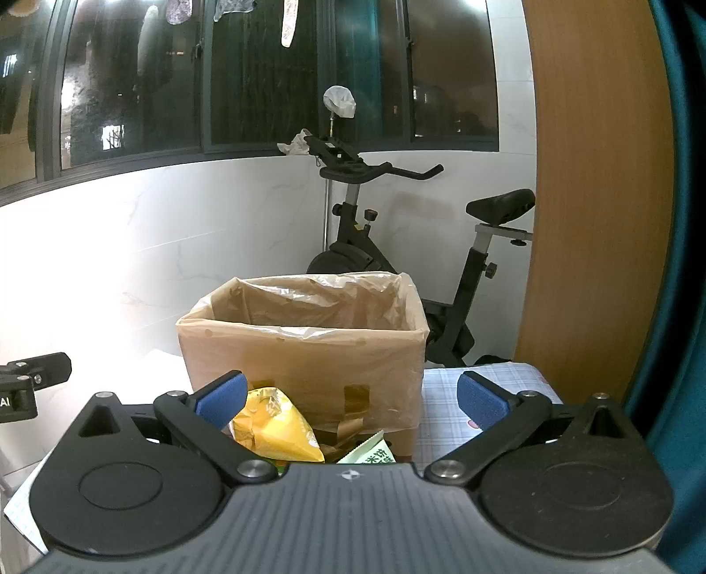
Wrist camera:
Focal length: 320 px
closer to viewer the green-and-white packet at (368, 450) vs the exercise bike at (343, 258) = the green-and-white packet
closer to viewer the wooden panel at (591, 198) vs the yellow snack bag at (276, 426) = the yellow snack bag
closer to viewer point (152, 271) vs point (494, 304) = point (152, 271)
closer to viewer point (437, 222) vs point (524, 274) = point (524, 274)
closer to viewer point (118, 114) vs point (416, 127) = point (118, 114)
